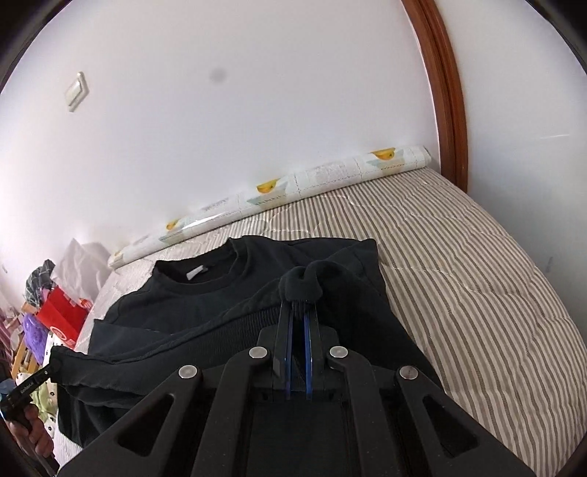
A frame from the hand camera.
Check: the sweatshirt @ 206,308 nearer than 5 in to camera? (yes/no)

no

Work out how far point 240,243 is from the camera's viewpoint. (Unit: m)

I'd say 0.327 m.

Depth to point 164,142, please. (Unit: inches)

15.8 in or so.

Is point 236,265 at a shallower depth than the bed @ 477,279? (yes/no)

no

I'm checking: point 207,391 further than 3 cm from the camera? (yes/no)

yes

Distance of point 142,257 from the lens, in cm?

Close to 51.9 cm.

